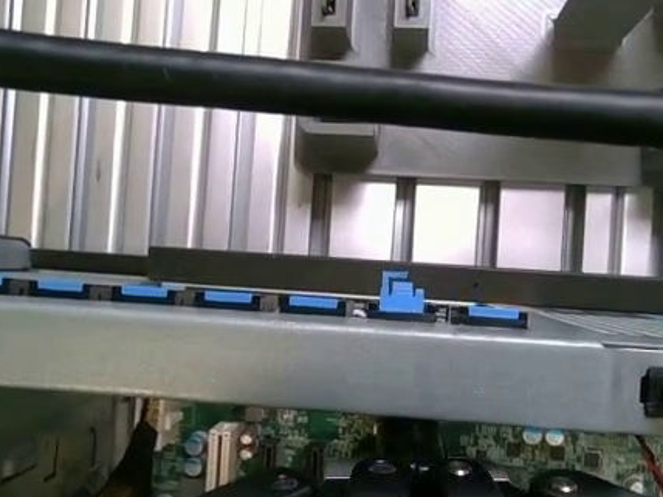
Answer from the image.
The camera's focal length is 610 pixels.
Roughly how far is the spot at 375,33 from the grey metal rail at pixel 330,359 in the actual scene?
[A] 2.8 cm
[B] 5.5 cm
[C] 20.9 cm
[D] 10.7 cm
-> C
The grey metal rail at pixel 330,359 or the spot at 375,33: which one is farther away from the camera?
[A] the spot at 375,33
[B] the grey metal rail at pixel 330,359
-> A
Quick one: depth of the spot at 473,479?
[A] 17.6 cm
[B] 7.4 cm
[C] 11.4 cm
-> C
Say the depth of the spot at 350,400.
[A] 17.4 cm
[B] 11.6 cm
[C] 26.2 cm
[D] 7.7 cm
-> B
How far does the camera sit from the spot at 347,144?
[A] 17.4 cm
[B] 26.4 cm
-> B
how far away is the spot at 231,158 from the camera in this shot
[A] 29.8 cm
[B] 64.2 cm
[C] 13.9 cm
-> A
Depth estimate for the spot at 313,233, please.
[A] 20.7 cm
[B] 29.2 cm
-> B
Quick check: how far is the spot at 313,233 from the spot at 473,479?
[A] 18.9 cm
[B] 62.3 cm
[C] 34.3 cm
[D] 113.3 cm
-> A
